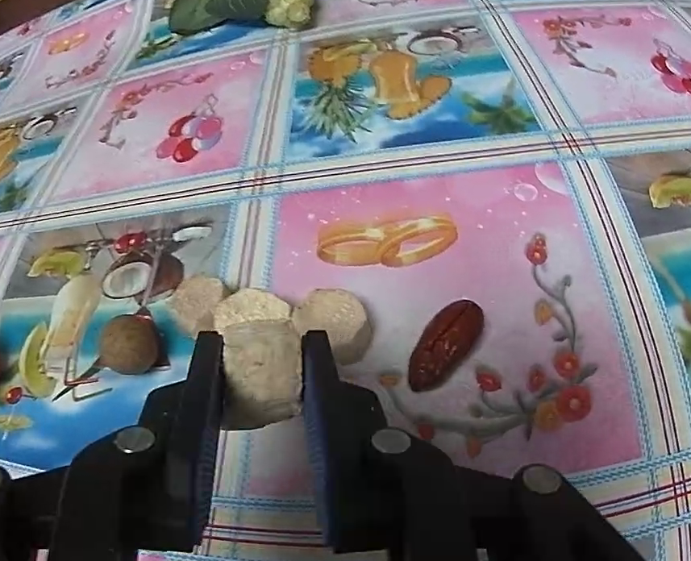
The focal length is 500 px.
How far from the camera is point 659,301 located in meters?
0.154

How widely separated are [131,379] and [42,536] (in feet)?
0.373

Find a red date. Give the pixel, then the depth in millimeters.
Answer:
(446, 345), 149 millimeters

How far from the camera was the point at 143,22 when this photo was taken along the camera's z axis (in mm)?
383

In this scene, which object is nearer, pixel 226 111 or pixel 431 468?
pixel 431 468

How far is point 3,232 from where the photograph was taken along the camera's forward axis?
0.793ft

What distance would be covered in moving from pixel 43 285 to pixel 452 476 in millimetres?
213

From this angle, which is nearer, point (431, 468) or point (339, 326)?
point (431, 468)

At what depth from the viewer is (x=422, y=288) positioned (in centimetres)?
17.7

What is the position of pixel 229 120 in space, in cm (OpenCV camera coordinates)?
(-6.4, -8.9, 26.1)

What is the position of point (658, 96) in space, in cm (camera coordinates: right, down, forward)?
(17.2, -8.9, 21.4)

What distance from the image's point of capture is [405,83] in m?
0.254

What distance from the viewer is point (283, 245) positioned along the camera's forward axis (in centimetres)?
19.9

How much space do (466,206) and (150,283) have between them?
13.5cm

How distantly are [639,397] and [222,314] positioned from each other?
0.142 metres

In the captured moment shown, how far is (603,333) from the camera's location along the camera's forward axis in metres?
0.153

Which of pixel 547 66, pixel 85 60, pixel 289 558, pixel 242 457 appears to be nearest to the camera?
pixel 289 558

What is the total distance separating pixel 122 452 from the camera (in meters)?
0.075
